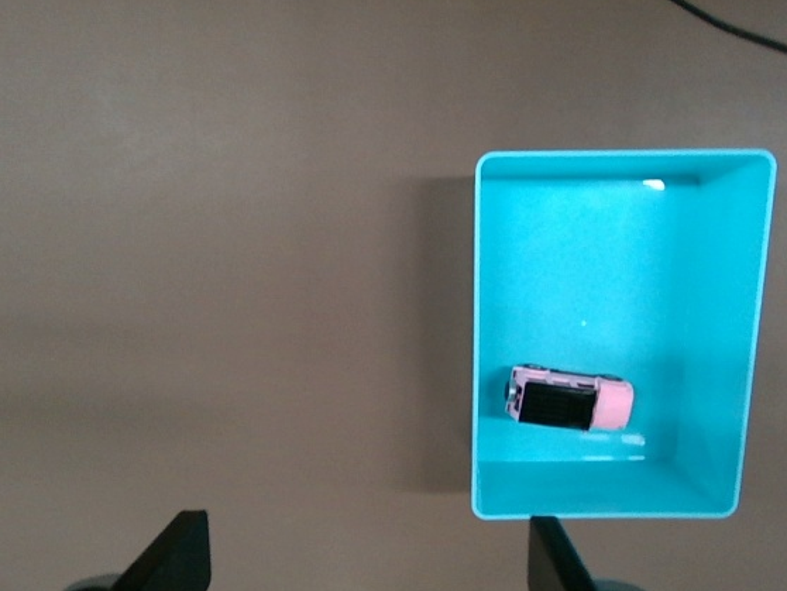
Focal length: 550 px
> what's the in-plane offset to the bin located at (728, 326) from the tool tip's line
Right 297 mm / up 24 mm
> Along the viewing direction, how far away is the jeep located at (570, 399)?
516 mm
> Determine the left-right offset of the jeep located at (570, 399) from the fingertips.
Right 166 mm
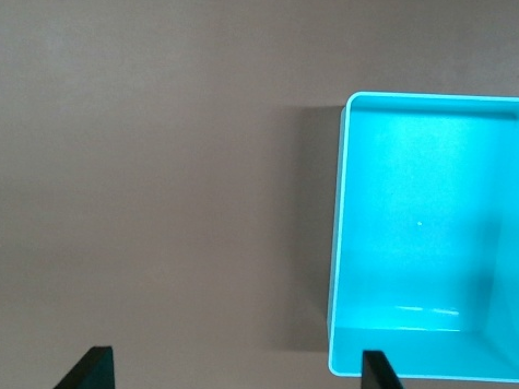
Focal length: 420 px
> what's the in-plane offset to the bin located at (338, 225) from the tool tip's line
Right 90 mm / up 2 mm
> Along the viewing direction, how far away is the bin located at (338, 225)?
468 mm
